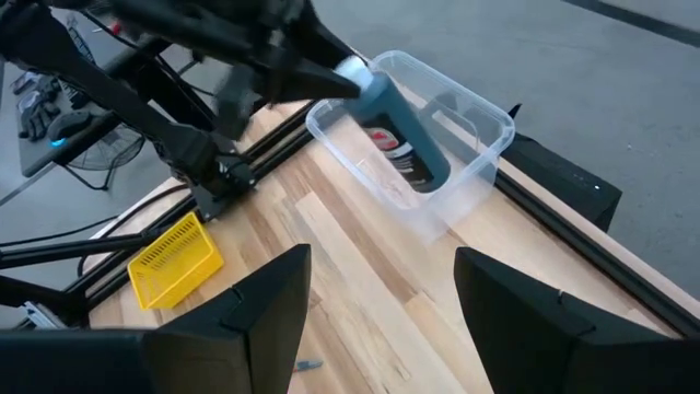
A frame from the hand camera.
What's the depth of the small dark white-capped paint bottle at (396, 130) in this frame? Answer: Approx. 33.2 cm.
Looking at the image, does the small dark white-capped paint bottle at (396, 130) sit to the right of the end effector? Answer: Yes.
